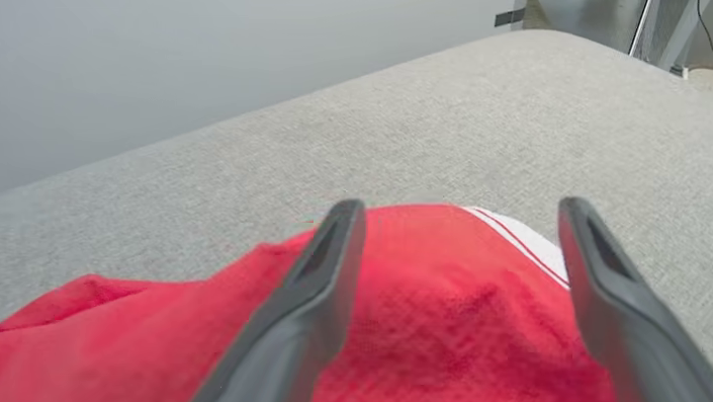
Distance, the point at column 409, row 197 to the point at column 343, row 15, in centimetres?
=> 36.6
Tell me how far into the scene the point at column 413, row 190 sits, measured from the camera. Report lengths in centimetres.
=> 31.4
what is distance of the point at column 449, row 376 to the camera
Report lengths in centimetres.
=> 14.9
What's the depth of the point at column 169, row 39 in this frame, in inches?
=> 20.8
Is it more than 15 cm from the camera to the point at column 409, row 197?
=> Yes.
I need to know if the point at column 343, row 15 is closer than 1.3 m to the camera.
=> Yes.
